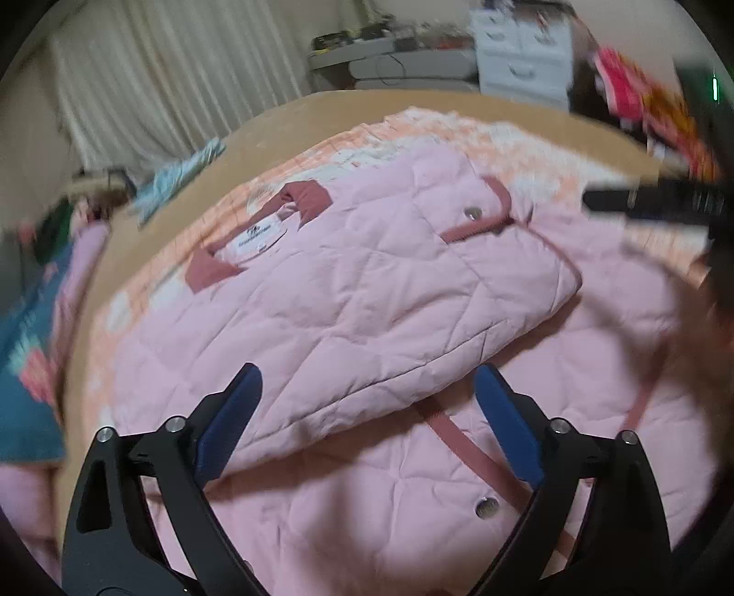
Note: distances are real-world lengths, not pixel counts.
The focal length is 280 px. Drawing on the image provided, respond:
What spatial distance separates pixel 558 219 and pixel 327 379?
0.869 ft

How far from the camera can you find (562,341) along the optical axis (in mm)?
164

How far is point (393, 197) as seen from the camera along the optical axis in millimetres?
272

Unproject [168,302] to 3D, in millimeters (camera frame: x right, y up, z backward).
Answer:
(-326, -18, -382)

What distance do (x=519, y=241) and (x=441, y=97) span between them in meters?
0.76

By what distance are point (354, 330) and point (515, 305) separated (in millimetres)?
106

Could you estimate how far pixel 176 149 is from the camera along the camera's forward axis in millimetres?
1824

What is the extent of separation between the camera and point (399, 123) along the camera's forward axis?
1.892 feet

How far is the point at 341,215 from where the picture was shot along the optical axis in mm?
278

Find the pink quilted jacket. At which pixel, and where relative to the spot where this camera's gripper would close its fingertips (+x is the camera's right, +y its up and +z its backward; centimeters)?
[358, 294], offset (-0.6, 3.3, -6.6)

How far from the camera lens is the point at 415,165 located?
31.8 centimetres

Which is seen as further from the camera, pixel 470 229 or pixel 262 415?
pixel 470 229

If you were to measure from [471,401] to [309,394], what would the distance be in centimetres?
10.1

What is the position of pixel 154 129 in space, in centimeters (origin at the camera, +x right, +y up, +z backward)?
(-180.9, 138.7, -158.4)

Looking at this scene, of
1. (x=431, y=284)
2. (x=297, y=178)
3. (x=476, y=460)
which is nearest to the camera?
(x=476, y=460)

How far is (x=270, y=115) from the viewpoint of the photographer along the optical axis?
1.20 metres

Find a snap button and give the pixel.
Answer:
(470, 212)

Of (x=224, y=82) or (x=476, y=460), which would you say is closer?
(x=476, y=460)

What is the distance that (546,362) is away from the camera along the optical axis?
16.0cm
